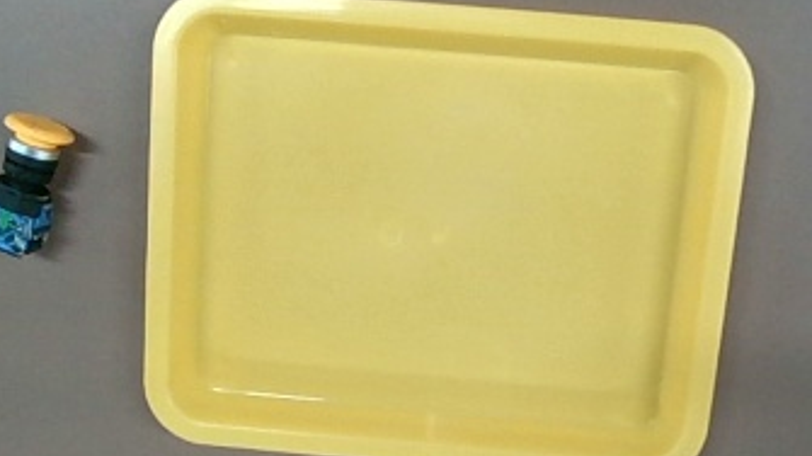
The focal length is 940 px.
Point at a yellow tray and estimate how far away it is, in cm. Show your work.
Pixel: (163, 212)
Edge pixels: (148, 209), (730, 260)
Size in the image = √((730 - 148)² + (260 - 209)²) = 584 px
True size ≈ 33.4 cm
Distance = focal length · true size / size in the image = 940 · 33.4 / 584 = 53.8 cm
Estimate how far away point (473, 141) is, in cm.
55.4
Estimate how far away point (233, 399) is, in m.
0.581
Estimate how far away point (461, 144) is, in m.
0.554
